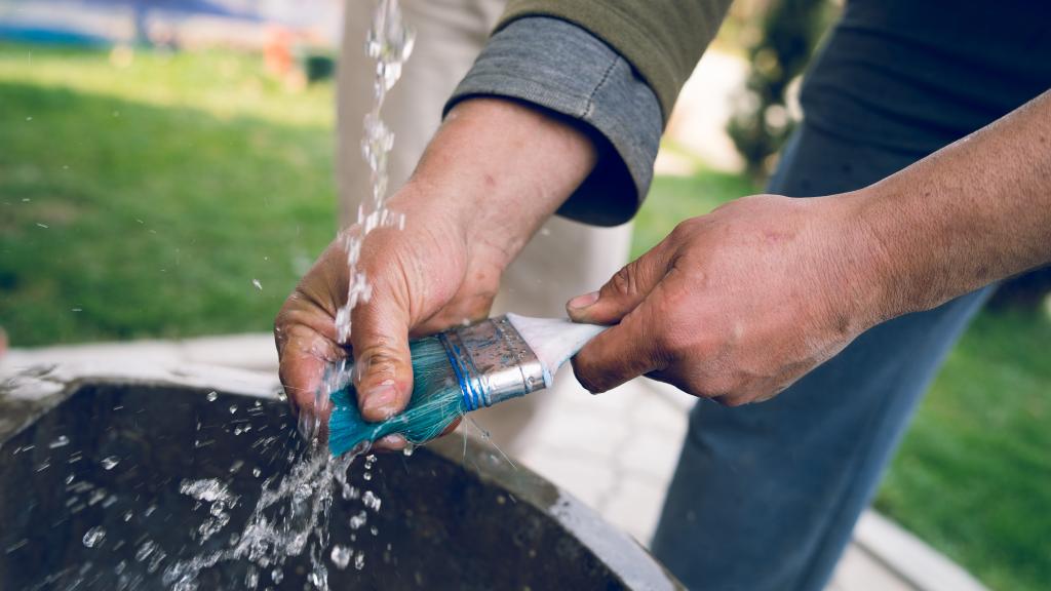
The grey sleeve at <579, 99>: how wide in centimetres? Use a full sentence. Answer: The breadth of the grey sleeve at <579, 99> is about 9.7 centimetres.
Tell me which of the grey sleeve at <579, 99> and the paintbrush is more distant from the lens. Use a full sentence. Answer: Of the grey sleeve at <579, 99> and the paintbrush, the one farther from the camera is the grey sleeve.
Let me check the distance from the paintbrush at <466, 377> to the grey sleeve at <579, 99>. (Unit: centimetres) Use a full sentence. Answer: A straight line from the paintbrush at <466, 377> to the grey sleeve at <579, 99> would be 14.1 centimetres long.
